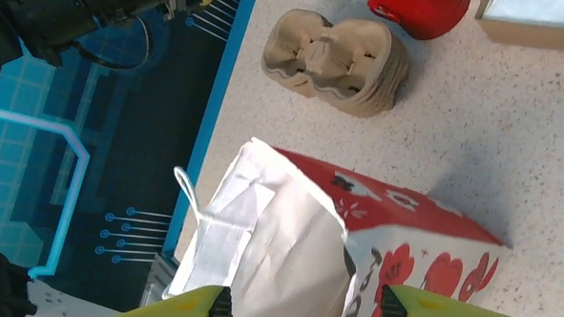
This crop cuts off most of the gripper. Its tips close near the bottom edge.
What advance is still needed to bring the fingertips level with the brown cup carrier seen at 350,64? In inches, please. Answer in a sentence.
The forward distance from the fingertips along the tool axis to the brown cup carrier seen at 350,64 is 17.1 in.
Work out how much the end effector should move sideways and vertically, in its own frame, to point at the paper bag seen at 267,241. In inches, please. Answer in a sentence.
Aligning the claw with the paper bag seen at 267,241 in the gripper's own frame takes 1.2 in to the left and 5.2 in down.
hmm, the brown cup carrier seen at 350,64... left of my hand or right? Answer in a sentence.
The side of the gripper that the brown cup carrier seen at 350,64 is on is the right.
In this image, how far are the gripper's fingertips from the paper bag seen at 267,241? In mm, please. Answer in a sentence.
Right now, the paper bag seen at 267,241 is 237 mm from the gripper tips.
